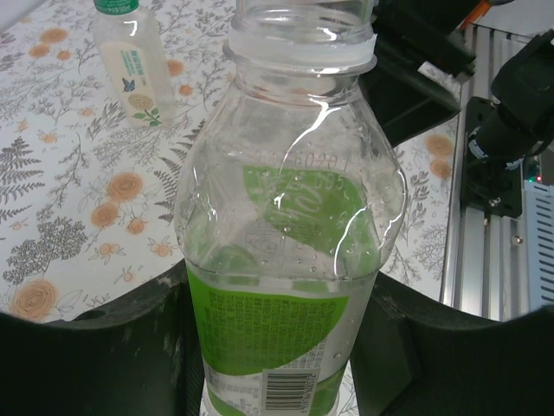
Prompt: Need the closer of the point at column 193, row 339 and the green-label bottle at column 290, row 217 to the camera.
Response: green-label bottle at column 290, row 217

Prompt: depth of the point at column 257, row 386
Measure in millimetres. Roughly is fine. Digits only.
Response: 102

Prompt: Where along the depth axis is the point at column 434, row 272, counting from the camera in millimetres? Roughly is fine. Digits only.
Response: 365

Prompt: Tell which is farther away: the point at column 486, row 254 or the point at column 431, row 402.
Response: point at column 486, row 254

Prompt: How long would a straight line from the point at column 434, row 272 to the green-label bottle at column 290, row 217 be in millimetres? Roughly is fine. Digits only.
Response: 343

